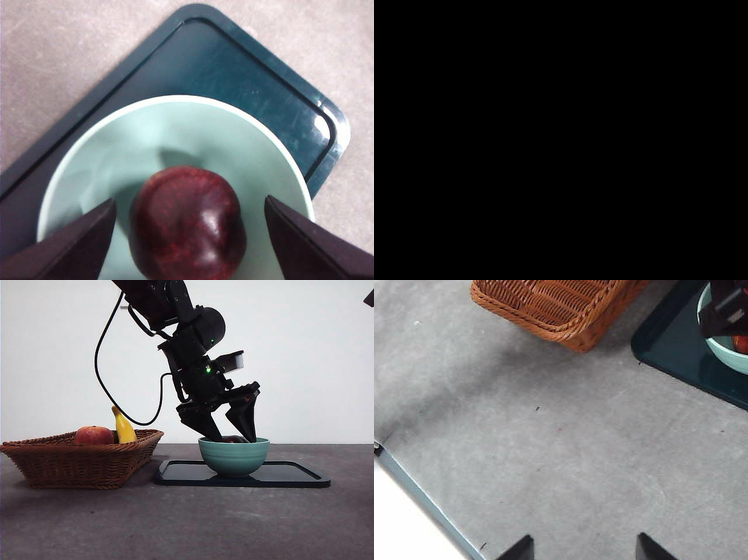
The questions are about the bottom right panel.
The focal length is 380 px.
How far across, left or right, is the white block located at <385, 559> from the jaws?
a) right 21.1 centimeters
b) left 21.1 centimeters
b

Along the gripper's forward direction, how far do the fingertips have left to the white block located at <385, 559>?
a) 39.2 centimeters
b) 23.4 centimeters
b

